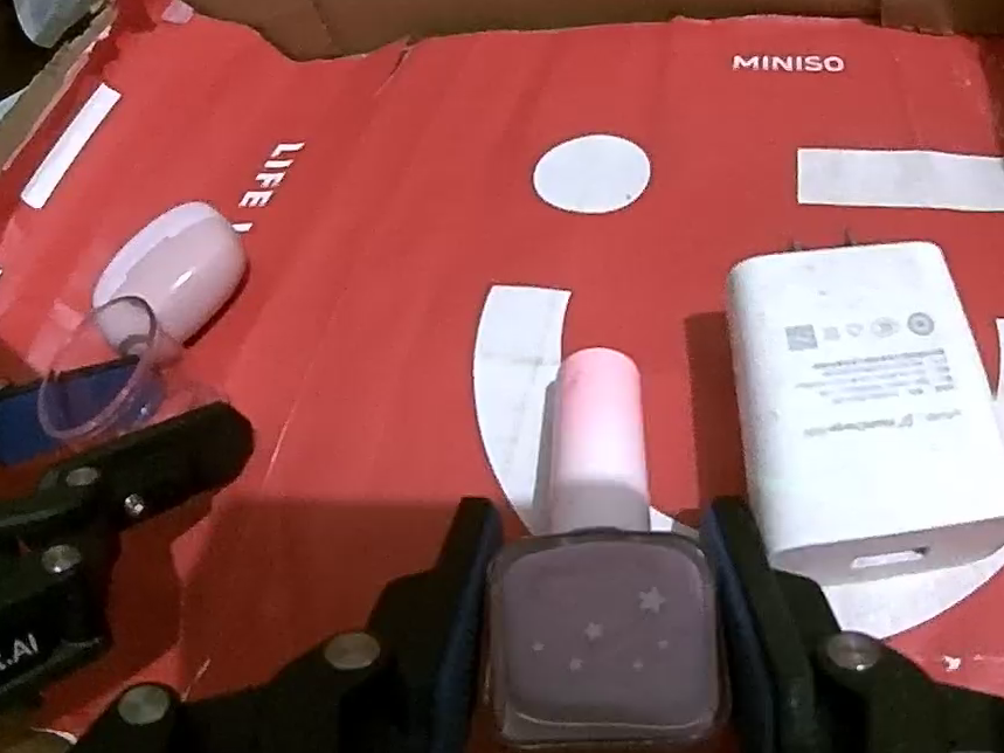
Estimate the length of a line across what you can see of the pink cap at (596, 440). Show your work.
True size ~ 1.6 cm
Edge pixels: (552, 440), (644, 440)
Apparent size = 644 - 552 = 92 px
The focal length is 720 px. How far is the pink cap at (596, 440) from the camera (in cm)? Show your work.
Depth = focal length * true size / apparent size = 720 * 1.6 / 92 = 12.5 cm
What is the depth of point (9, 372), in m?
0.179
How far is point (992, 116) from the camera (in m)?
0.183
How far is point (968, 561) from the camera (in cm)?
11.4
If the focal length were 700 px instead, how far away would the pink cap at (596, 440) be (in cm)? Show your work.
Depth = focal length * true size / apparent size = 700 * 1.6 / 92 = 12.2 cm
